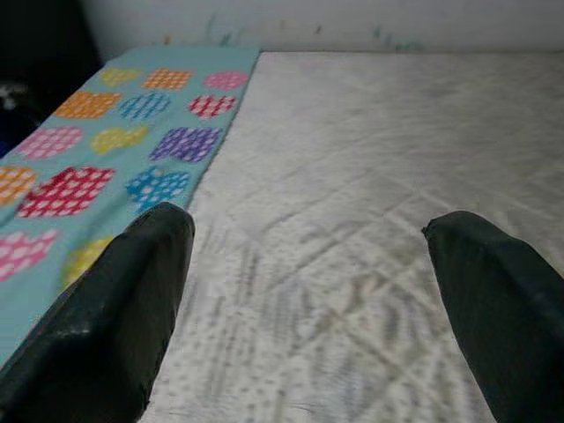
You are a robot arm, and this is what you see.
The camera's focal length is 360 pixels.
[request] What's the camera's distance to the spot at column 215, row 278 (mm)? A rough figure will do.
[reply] 531 millimetres
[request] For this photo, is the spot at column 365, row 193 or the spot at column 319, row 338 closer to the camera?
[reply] the spot at column 319, row 338
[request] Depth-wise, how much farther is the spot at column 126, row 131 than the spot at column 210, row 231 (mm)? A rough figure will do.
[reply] 243 millimetres
